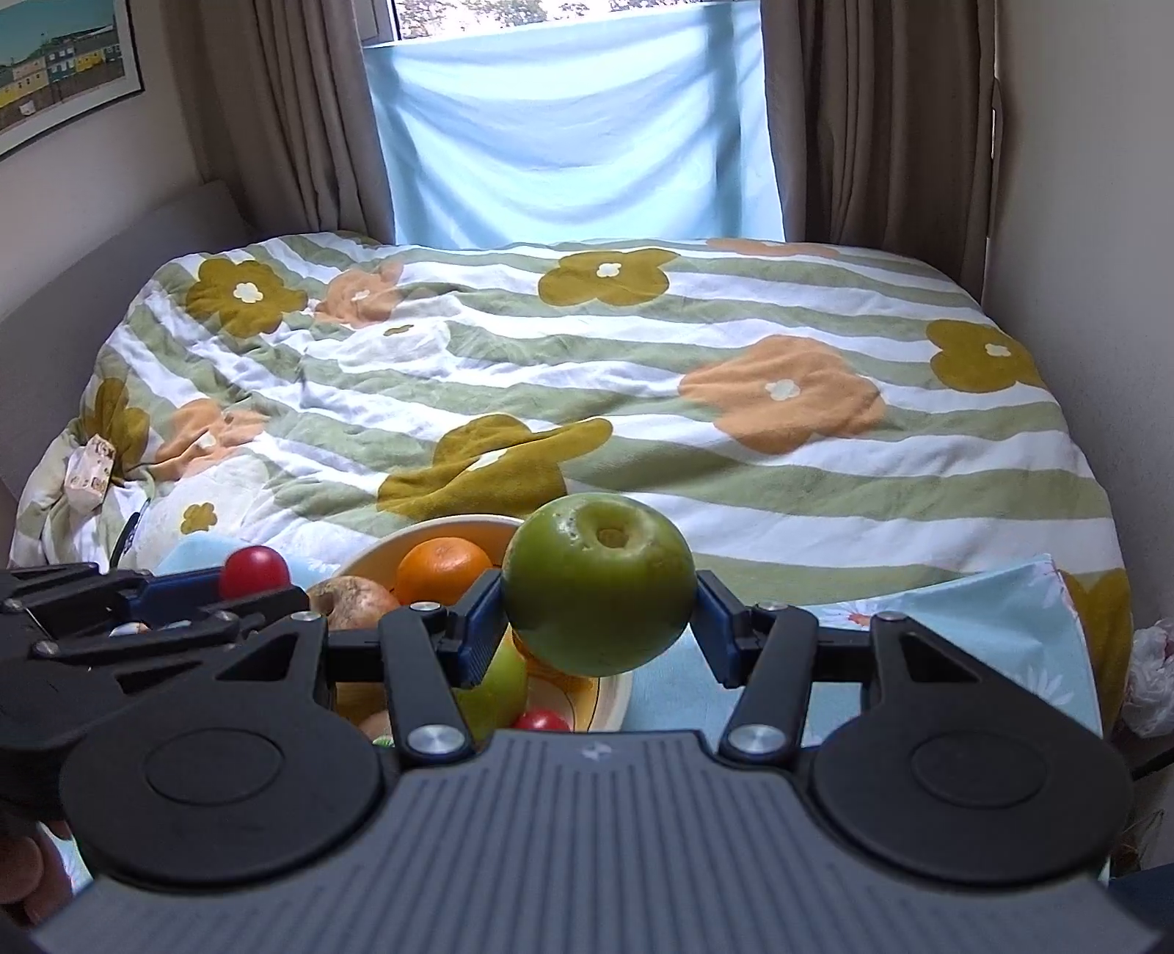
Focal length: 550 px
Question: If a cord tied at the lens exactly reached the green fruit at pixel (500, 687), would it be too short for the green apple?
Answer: No

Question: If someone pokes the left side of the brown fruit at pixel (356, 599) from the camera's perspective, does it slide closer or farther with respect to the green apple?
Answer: Closer

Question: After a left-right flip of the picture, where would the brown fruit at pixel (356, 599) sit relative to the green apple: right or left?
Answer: Right

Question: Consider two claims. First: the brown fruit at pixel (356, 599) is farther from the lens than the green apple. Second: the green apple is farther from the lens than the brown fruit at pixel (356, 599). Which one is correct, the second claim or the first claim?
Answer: The first claim

